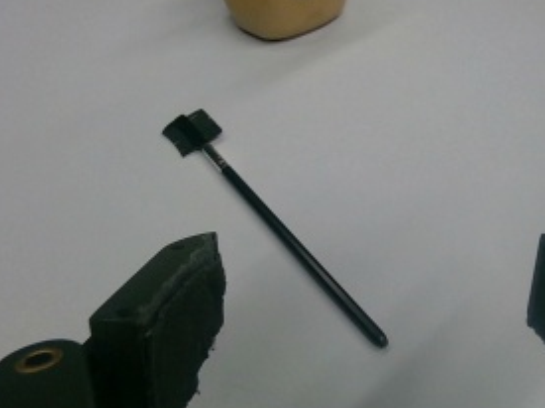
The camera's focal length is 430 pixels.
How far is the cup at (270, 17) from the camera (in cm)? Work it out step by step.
Actual span ≈ 6.9 cm
Edge pixels: (232, 17), (335, 17)
Span in pixels = 335 - 232 = 103 px
Distance = focal length * actual span / span in pixels = 430 * 6.9 / 103 = 28.8 cm
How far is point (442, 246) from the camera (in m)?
0.198
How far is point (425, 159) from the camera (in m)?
0.230
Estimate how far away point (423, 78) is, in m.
0.271
